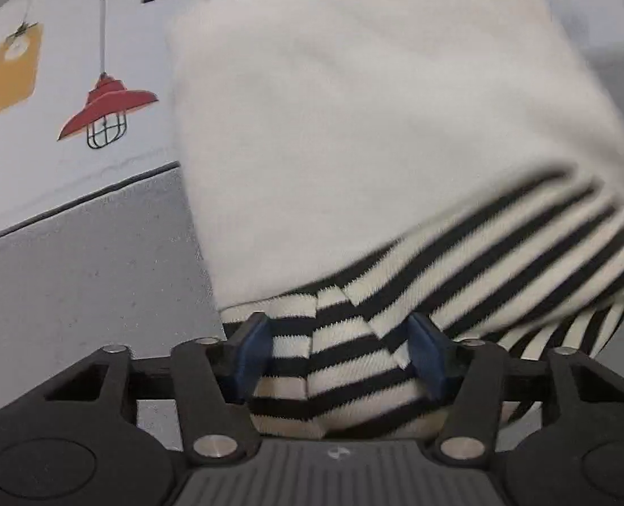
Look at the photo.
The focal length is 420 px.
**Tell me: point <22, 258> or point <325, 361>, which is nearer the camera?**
Point <325, 361>

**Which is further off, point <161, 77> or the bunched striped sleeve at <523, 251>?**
Point <161, 77>

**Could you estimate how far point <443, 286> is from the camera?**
13.9 cm

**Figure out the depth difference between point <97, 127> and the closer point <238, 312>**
10.0 cm

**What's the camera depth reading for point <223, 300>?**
15.2 cm

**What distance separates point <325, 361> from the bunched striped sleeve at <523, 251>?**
8.1 cm

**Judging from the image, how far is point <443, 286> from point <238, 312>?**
7.2 cm

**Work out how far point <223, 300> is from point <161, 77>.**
19.4 cm

